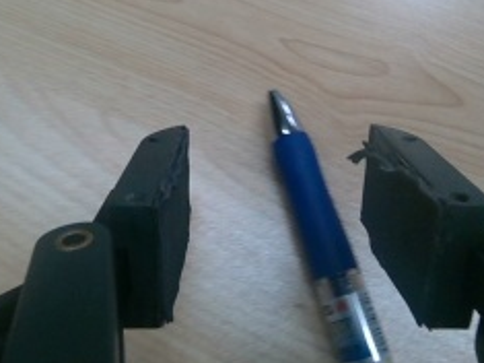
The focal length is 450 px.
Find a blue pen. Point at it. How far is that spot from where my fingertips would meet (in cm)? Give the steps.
Where the fingertips would meet: at (275, 161), depth ≈ 11.2 cm
Blue pen: at (338, 287), depth ≈ 10.9 cm
Forward = object depth − fingertip depth = 10.9 − 11.2 = -0.3 cm
Right of the fingertips ≈ 1.5 cm
Down from the fingertips ≈ 3.0 cm
Total distance = √(forward² + right² + down²) = √((-0.3)² + 1.5² + 3.0²) = 3.4 cm
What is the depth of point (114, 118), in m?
0.131
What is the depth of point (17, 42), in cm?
14.0
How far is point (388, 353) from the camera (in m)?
0.106
